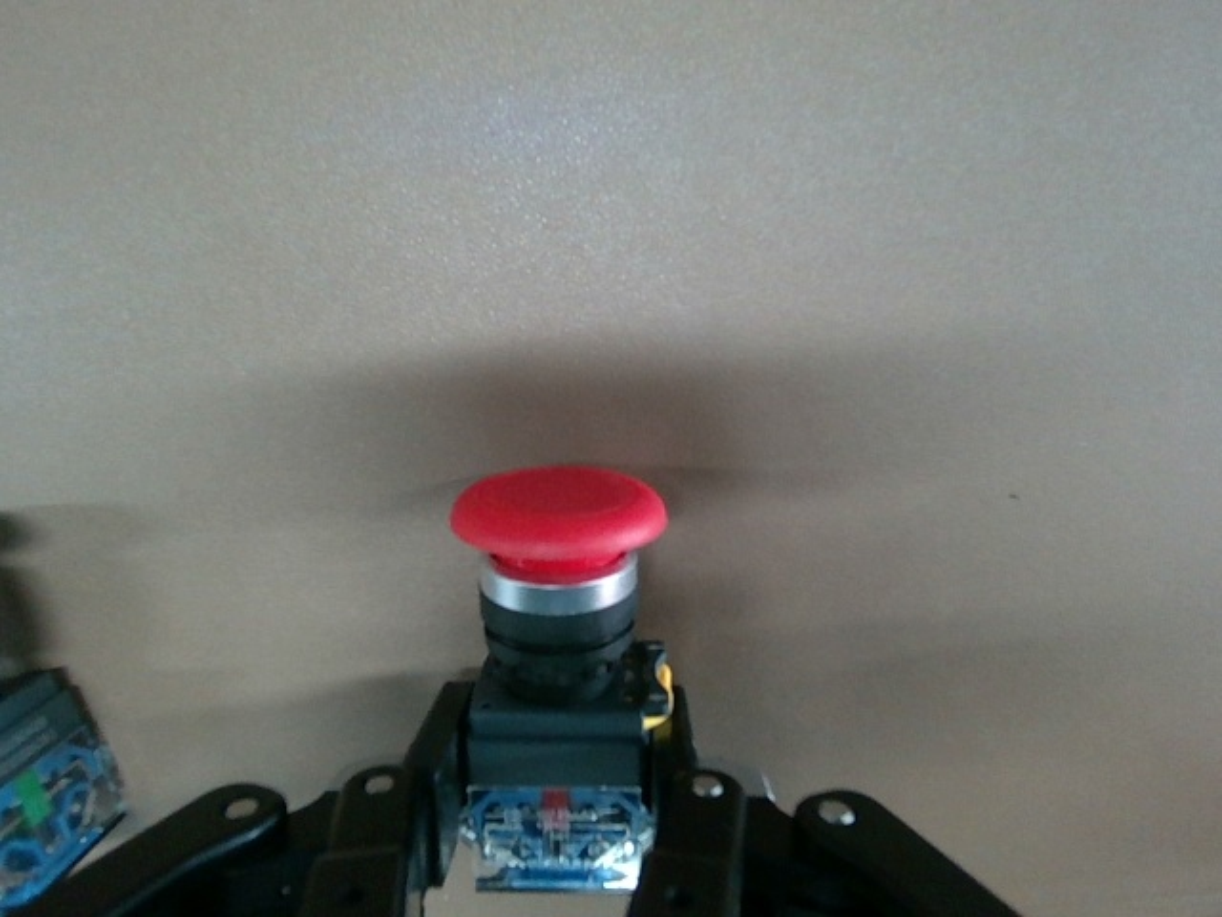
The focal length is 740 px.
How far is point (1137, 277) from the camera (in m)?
0.142
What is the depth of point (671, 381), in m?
0.148
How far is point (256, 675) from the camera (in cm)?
16.5
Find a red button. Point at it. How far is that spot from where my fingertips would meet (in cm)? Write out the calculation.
Where the fingertips would meet: at (567, 730), depth: about 16.4 cm
Red button: at (558, 524), depth: about 13.0 cm
Forward = object depth - fingertip depth = 13.0 - 16.4 = -3.4 cm
Right of the fingertips: about 0.1 cm
Down from the fingertips: about -4.9 cm
Straight-line distance = sqrt(forward^2 + right^2 + down^2) = sqrt((-3.4)^2 + 0.1^2 + (-4.9)^2) = 6.0 cm
